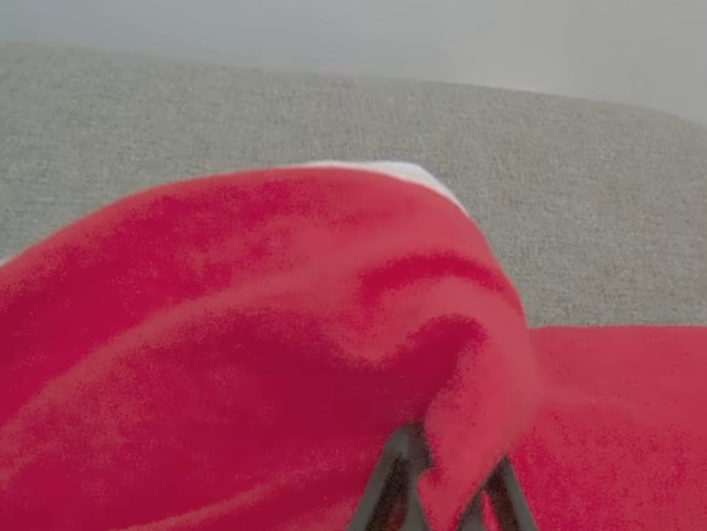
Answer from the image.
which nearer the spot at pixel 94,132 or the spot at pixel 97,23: spot at pixel 94,132
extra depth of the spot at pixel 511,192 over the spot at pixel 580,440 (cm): 10.1
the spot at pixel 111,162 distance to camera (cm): 28.0
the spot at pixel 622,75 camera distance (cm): 58.9
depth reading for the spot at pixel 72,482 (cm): 15.6
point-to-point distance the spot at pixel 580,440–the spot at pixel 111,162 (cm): 19.0
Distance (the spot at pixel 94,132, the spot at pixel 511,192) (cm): 16.0
